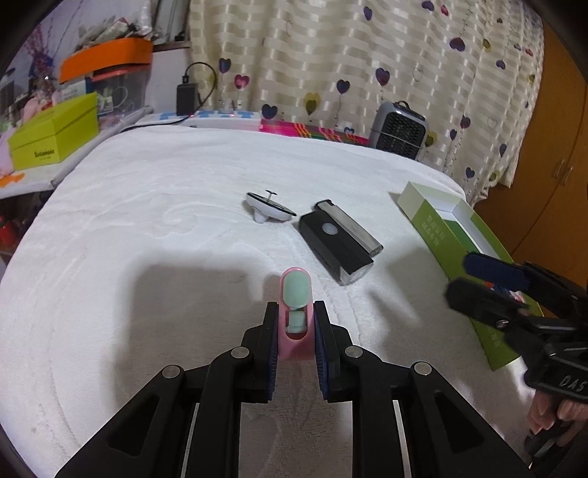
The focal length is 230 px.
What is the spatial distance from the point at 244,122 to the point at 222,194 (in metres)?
0.251

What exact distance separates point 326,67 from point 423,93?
1.215 feet

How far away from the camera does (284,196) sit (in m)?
0.229

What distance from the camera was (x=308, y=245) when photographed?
18.8 cm

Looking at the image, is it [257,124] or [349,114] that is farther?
[349,114]

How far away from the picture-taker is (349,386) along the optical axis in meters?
0.066

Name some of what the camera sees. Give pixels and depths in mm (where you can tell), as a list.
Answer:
- silver lighter [351, 230]
- black flashlight [333, 245]: 170 mm
- small black-and-white disc [270, 210]: 180 mm
- green box [436, 228]: 216 mm

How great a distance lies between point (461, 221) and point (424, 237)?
148 mm

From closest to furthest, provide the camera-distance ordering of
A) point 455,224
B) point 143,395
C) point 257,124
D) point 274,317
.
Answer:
point 143,395 → point 274,317 → point 455,224 → point 257,124

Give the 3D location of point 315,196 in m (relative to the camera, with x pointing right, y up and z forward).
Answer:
(0.024, 0.057, 0.242)

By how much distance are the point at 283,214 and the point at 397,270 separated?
0.115 m

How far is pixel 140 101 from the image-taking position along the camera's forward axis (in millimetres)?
474

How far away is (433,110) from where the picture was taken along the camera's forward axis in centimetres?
59.1

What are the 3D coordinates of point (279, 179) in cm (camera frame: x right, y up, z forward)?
(-1.6, 7.9, 25.0)

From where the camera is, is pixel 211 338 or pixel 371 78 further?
pixel 371 78

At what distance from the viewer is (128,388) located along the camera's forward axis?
80 millimetres

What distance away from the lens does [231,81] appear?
503 mm

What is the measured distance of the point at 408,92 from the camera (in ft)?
1.855
